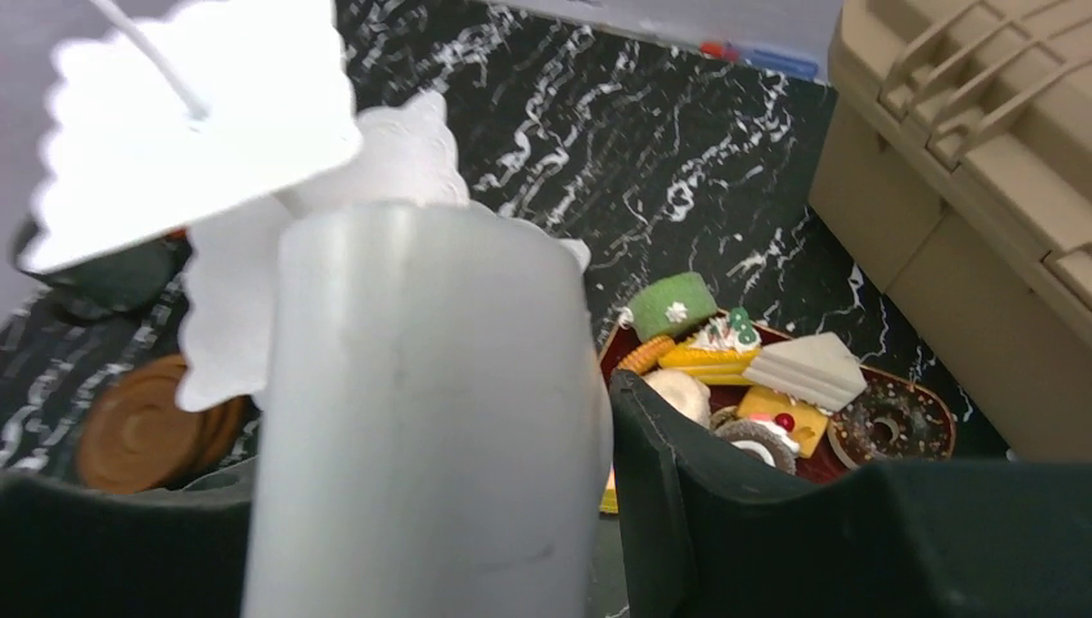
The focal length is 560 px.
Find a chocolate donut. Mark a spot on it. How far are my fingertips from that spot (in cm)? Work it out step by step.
Where the fingertips would meet: pixel (517, 381), depth ≈ 14.9 cm
Chocolate donut: pixel (896, 425), depth ≈ 36.8 cm
Forward = object depth - fingertip depth = 36.8 - 14.9 = 21.9 cm
Right of the fingertips ≈ 24.0 cm
Down from the fingertips ≈ 5.6 cm
Total distance = √(forward² + right² + down²) = √(21.9² + 24.0² + 5.6²) = 33.0 cm
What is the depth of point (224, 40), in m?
0.279
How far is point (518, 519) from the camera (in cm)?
7.4
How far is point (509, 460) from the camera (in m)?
0.075
